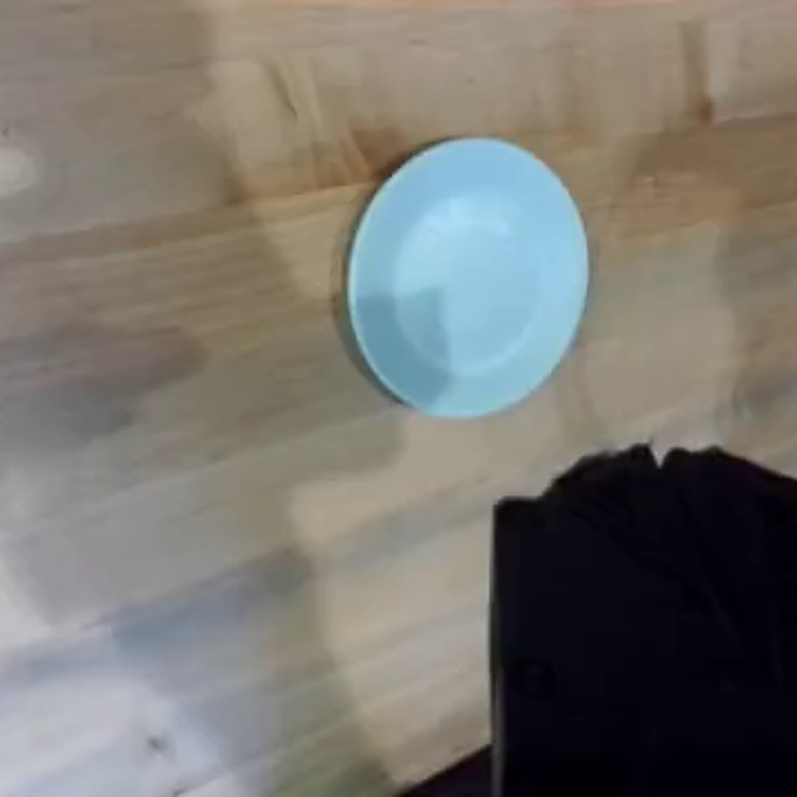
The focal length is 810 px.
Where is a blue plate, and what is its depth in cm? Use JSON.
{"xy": [468, 264], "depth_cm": 33.7}
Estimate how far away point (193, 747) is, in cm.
33.4
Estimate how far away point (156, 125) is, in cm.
26.9
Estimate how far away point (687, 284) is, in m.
0.409
